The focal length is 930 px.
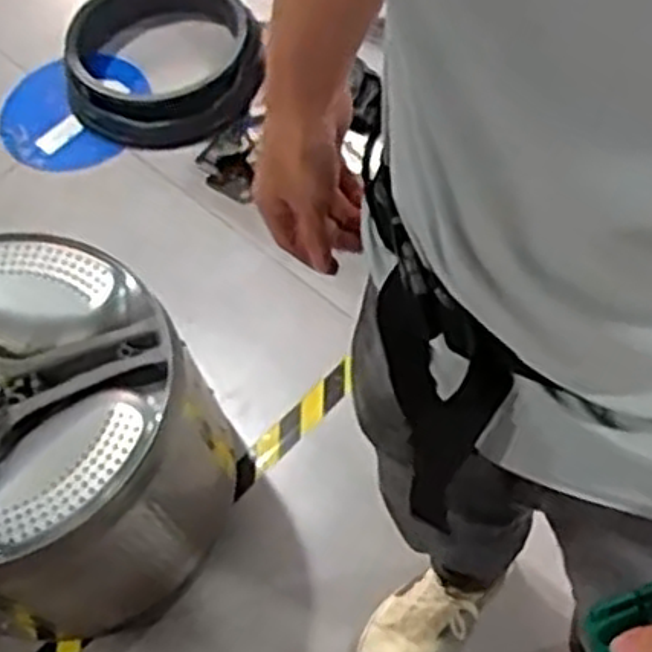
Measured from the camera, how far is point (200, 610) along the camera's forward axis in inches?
51.86

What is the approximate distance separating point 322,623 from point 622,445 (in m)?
0.91

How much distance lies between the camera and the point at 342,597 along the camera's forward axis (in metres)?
1.29

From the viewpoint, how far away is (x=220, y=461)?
1.36m

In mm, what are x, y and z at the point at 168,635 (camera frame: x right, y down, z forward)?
(-225, 443, 1308)

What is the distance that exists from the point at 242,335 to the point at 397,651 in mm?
556

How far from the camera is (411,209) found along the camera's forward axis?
0.44 metres

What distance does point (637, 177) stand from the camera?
0.28 metres

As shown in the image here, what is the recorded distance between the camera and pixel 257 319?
149.1 centimetres

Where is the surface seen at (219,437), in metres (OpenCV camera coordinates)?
(-0.151, 0.165, 1.362)

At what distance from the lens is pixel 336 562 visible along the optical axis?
4.327ft

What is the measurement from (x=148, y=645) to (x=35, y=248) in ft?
1.83

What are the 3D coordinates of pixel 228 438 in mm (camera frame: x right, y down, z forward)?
(-142, 171, 1392)

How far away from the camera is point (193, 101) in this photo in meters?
1.78

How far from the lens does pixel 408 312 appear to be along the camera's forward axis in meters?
0.53
